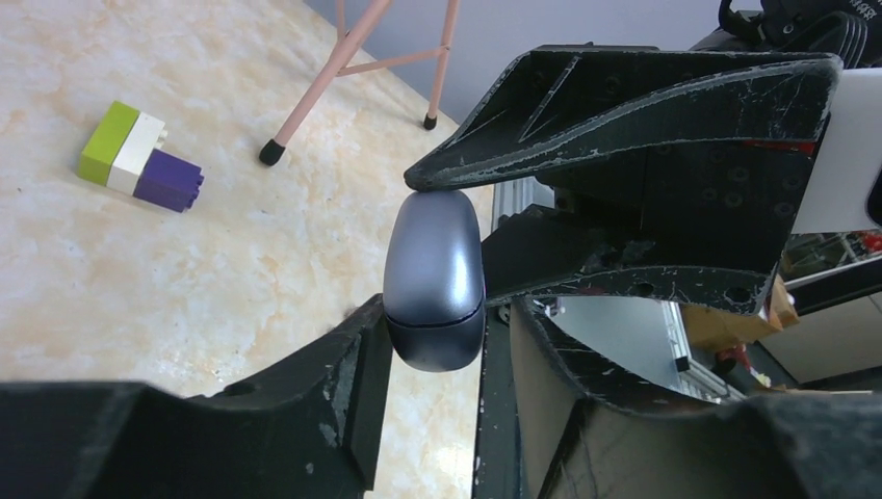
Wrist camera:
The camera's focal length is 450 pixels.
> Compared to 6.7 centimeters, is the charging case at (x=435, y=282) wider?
nope
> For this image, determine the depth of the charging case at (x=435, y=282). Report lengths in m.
0.114
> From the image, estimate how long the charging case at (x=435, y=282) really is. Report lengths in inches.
2.1
